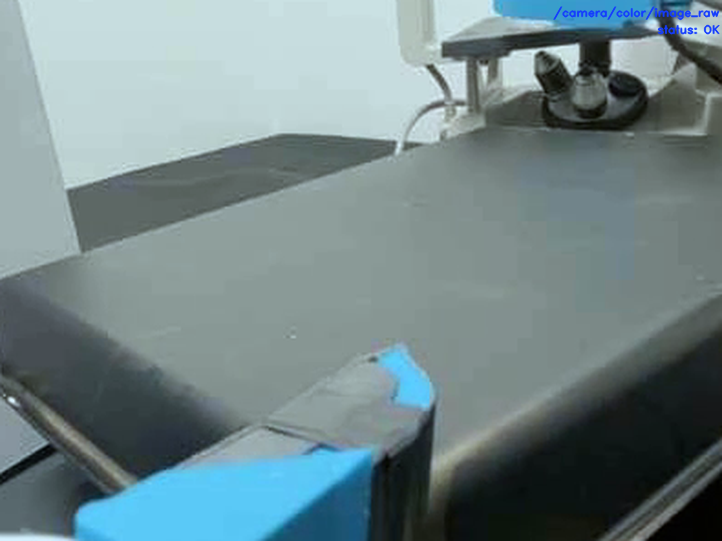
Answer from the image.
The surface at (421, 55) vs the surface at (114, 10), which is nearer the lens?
surface at (421, 55)
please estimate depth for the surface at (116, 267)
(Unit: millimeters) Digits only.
328
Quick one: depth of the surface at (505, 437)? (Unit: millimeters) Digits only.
162
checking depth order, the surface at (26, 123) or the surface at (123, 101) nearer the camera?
surface at (26, 123)
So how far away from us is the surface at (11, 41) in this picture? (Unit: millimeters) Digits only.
370
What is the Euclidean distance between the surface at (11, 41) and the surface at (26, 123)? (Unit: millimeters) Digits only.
38
